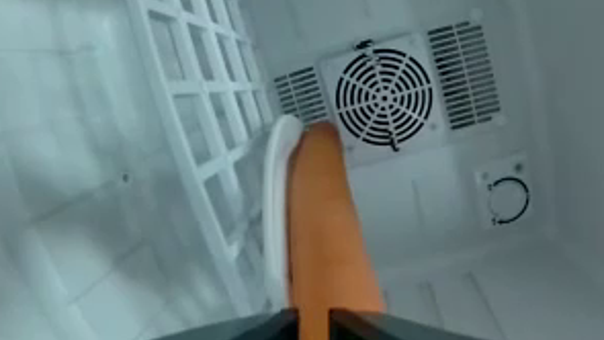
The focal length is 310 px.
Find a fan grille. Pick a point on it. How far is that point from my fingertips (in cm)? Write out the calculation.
Where the fingertips would meet: at (336, 300), depth ≈ 11.0 cm
Fan grille: at (383, 89), depth ≈ 24.1 cm
Forward = object depth − fingertip depth = 24.1 − 11.0 = 13.1 cm
Right of the fingertips ≈ 4.7 cm
Down from the fingertips ≈ -10.9 cm
Total distance = √(forward² + right² + down²) = √(13.1² + 4.7² + (-10.9)²) = 17.7 cm
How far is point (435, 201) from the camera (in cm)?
26.6
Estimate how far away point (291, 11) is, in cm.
24.4
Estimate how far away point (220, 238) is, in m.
0.11
